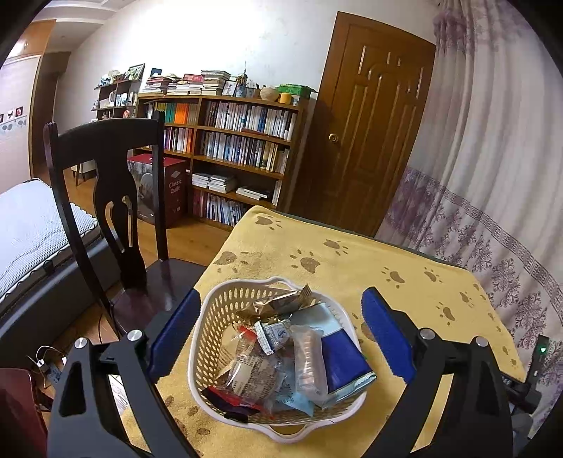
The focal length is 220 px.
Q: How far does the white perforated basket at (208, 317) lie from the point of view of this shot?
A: 0.197 m from the camera.
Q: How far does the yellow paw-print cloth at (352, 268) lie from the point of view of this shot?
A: 0.439 m from the camera.
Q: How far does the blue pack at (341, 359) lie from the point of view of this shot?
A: 0.170 m from the camera.
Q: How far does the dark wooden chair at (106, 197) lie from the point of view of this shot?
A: 0.443 m from the camera.
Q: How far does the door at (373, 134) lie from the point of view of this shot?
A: 1.453 m from the camera.
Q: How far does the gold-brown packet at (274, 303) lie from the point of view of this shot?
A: 0.207 m from the camera.
